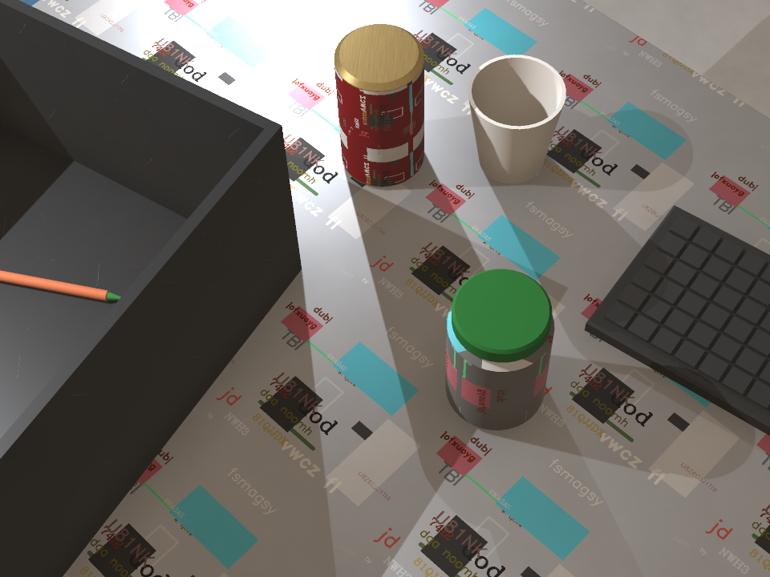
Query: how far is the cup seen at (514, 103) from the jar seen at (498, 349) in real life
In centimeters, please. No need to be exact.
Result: 28 cm.
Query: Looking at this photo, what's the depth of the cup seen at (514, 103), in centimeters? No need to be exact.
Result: 106 cm.
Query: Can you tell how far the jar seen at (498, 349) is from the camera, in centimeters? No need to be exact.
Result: 85 cm.
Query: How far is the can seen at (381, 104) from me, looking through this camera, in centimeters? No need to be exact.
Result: 98 cm.
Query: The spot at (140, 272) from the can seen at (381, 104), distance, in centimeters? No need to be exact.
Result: 22 cm.
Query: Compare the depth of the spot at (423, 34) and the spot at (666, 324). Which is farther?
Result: The spot at (423, 34).
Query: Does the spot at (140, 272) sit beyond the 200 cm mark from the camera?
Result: No.
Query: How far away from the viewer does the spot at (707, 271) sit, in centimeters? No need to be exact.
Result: 99 cm.
